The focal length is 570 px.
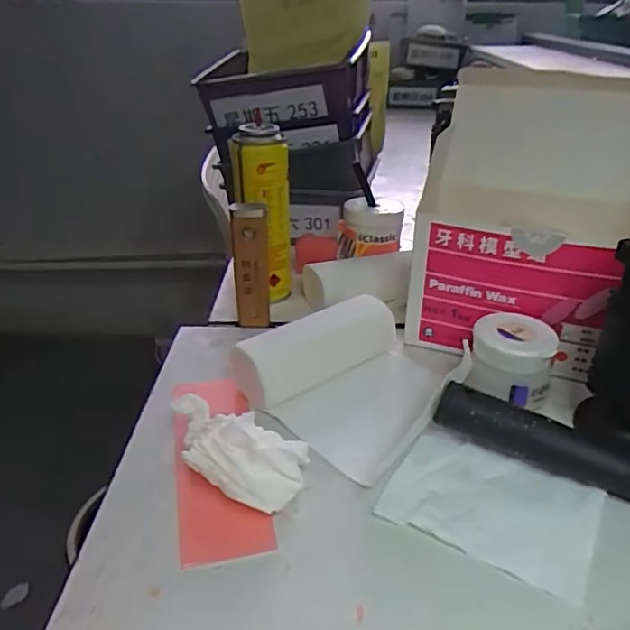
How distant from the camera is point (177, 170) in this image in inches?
45.82

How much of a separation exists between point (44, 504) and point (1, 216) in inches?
28.15

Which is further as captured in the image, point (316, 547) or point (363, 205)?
point (363, 205)

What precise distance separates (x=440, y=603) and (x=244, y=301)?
0.257m

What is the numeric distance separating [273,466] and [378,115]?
0.437 m

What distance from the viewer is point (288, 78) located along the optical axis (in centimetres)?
46.2

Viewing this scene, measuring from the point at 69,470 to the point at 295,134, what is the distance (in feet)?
4.275

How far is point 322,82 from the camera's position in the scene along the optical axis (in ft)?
1.517

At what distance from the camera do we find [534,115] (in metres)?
0.394

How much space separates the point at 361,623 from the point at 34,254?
1.433m

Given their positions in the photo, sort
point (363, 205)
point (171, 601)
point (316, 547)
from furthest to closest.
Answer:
point (363, 205) → point (316, 547) → point (171, 601)

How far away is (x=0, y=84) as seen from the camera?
3.342 feet

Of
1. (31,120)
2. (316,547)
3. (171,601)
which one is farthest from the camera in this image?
(31,120)

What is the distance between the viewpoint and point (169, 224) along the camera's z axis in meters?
1.354

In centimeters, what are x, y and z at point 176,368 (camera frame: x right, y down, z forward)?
(-9.8, 3.8, 40.6)

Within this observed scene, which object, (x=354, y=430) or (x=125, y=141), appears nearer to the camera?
(x=354, y=430)

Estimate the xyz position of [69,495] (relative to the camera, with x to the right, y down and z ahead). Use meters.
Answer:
(-0.631, 0.466, 1.472)

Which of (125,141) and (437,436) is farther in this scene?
(125,141)

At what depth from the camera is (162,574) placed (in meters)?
0.266

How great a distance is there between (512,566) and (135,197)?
1184 millimetres

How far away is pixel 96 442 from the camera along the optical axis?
154.9 centimetres

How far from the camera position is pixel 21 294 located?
1540 millimetres

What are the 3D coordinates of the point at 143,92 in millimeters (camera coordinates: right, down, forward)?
(-302, -393, 1011)
